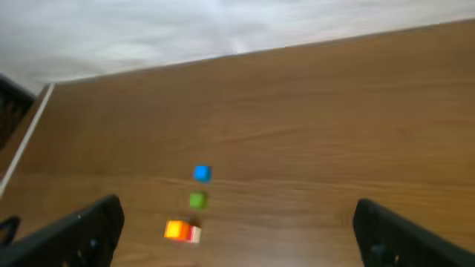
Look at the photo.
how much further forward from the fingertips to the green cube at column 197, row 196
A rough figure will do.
It's 0.29 m.
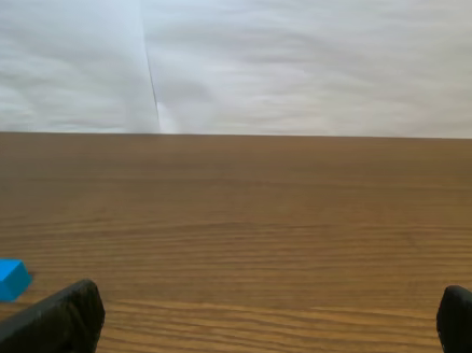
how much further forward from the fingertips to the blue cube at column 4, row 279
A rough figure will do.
It's 0.16 m.
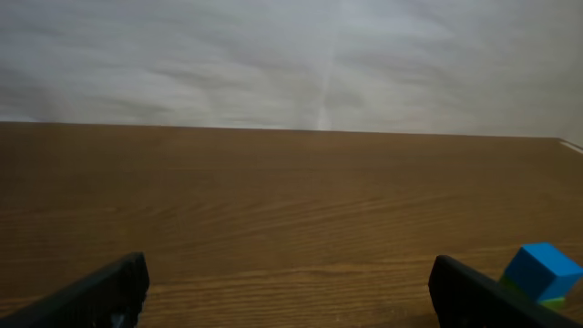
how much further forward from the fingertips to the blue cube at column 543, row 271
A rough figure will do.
It's 0.13 m.
